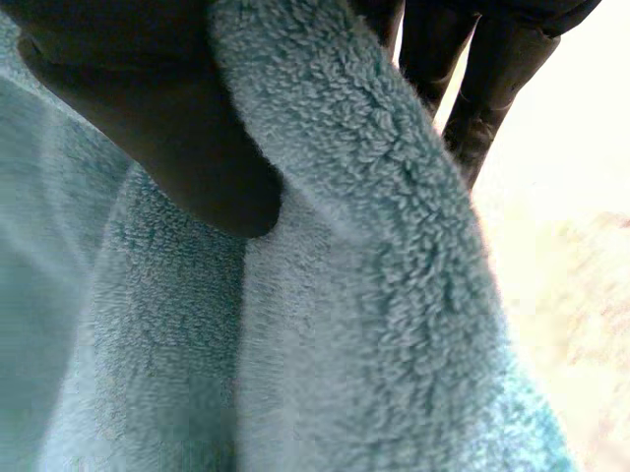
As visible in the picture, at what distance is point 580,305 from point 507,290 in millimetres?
87

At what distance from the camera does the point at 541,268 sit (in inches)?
20.84

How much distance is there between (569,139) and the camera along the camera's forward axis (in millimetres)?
548

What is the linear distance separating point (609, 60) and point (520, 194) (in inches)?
8.39

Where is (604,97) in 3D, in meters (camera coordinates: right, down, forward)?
(0.404, -0.186, 0.529)

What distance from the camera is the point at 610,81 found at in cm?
52.7

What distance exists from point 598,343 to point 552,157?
0.258 meters

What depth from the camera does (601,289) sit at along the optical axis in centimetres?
49.8

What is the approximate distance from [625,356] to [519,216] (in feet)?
0.699

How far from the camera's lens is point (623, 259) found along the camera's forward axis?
49.6 cm

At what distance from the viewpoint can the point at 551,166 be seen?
551 mm

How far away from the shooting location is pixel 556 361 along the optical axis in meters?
0.500

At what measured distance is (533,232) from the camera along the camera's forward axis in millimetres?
543

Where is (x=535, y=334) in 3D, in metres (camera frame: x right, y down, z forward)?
(0.299, 0.137, 0.515)

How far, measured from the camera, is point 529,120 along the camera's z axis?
57.5 centimetres

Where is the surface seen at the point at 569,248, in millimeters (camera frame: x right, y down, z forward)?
(350, 21, 522)
